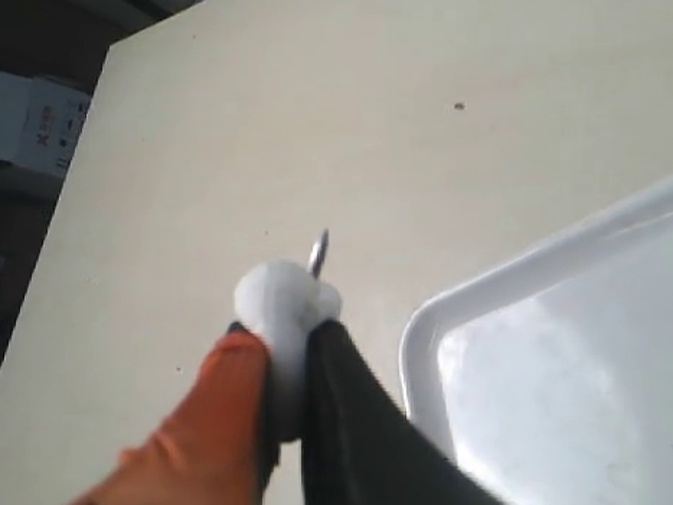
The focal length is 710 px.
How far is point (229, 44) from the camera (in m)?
0.690
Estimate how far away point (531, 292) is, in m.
0.339
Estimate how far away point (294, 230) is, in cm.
50.8
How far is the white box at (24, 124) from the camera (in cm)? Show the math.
True size: about 20.7 cm
Edge pixels: (13, 163), (38, 79)
Size in pixels = sqrt((38 - 13)^2 + (163 - 79)^2) = 88 px
Distance = focal length * true size / size in pixels = 710 * 20.7 / 88 = 167.0 cm
